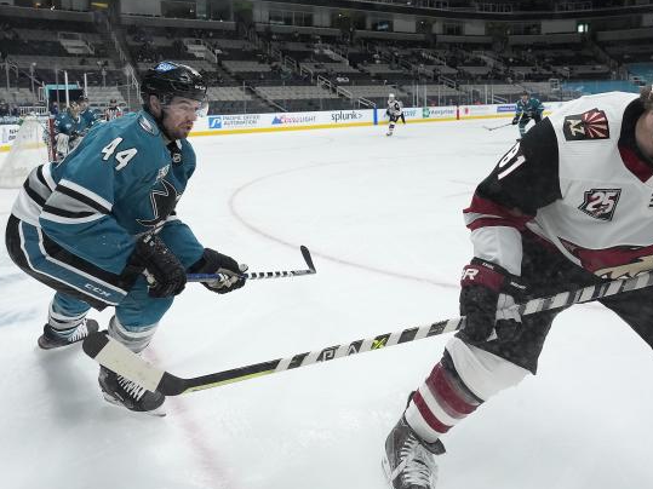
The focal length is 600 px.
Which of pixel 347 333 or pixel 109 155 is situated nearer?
pixel 109 155

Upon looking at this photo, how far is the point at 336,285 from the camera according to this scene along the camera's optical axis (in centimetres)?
350

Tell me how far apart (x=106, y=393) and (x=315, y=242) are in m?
2.43

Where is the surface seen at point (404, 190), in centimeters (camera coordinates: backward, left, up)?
(-674, -89, 61)

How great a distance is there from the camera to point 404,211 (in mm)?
5555

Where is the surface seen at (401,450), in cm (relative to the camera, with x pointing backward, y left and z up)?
(-163, -21, -57)

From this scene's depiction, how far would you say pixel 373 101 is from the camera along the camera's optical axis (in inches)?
908

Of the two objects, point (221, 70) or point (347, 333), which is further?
point (221, 70)

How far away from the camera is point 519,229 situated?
4.76ft

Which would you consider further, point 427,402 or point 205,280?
point 205,280

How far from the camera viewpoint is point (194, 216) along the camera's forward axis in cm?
564

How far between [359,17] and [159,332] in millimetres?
33311

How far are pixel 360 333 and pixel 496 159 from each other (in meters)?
7.43

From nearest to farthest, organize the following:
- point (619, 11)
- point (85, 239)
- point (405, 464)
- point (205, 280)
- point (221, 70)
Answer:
point (405, 464) → point (85, 239) → point (205, 280) → point (221, 70) → point (619, 11)

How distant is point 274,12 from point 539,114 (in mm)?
21803

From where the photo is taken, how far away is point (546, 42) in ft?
120

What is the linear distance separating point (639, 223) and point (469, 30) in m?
38.6

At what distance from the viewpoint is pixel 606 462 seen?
1.68m

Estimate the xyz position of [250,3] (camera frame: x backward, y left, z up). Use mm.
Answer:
(-28858, 3487, 11403)

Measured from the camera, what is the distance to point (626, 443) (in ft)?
5.79

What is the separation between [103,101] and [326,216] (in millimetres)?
16359

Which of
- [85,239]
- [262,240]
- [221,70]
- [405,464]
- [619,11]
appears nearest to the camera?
[405,464]

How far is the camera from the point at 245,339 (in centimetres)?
283
